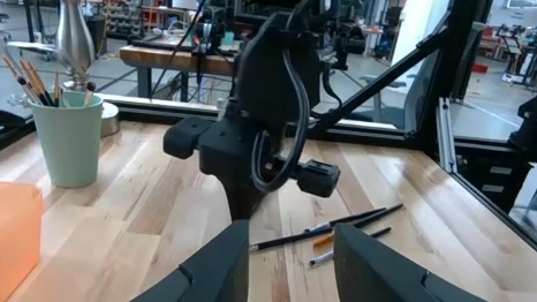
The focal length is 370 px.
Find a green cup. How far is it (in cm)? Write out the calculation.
Pixel: (68, 125)
Endpoints: (63, 93), (89, 184)
Span in pixels = √((89 − 63)² + (184 − 93)²) = 95 px
Actual span ≈ 11.9 cm
Distance from the camera = focal length × actual span / span in pixels = 370 × 11.9 / 95 = 46.3 cm
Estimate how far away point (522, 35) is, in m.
3.980
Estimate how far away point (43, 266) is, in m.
0.342
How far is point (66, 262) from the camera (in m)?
0.352
